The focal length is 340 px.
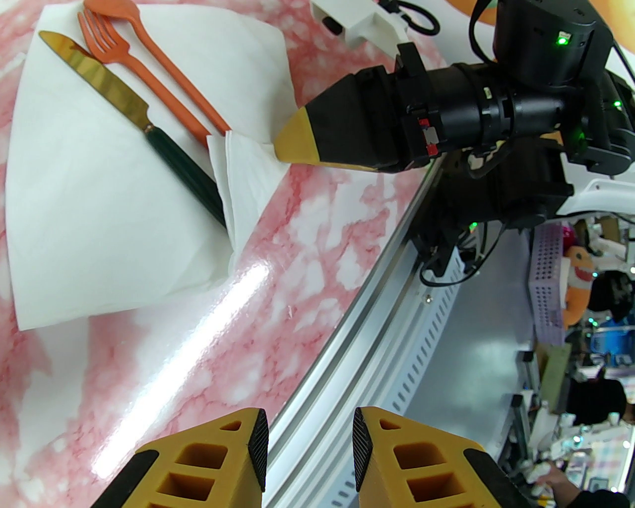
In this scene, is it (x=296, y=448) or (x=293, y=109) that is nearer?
(x=296, y=448)

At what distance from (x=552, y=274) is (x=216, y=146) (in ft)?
2.265

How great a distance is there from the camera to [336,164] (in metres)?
0.199

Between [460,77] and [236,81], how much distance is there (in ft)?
0.475

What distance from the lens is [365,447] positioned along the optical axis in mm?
74

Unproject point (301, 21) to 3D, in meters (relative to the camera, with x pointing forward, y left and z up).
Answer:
(0.249, 0.007, 0.214)

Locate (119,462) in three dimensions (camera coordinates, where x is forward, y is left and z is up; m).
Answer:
(0.132, 0.105, -0.114)

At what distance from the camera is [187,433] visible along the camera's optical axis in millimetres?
70

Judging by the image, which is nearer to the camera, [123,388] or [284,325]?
[123,388]

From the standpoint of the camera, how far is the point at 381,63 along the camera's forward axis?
1.063ft

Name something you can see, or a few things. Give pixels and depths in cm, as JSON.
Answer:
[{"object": "lavender perforated basket", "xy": [548, 269], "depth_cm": 58.0}, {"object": "orange plush toy", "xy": [578, 283], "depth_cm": 59.5}]

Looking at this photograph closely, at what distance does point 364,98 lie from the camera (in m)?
0.181

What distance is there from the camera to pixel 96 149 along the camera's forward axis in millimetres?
142

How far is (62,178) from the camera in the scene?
0.129 metres

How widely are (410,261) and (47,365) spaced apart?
303 mm

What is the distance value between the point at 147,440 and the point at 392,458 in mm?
148

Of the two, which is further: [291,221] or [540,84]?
[291,221]

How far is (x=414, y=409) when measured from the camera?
0.989 ft
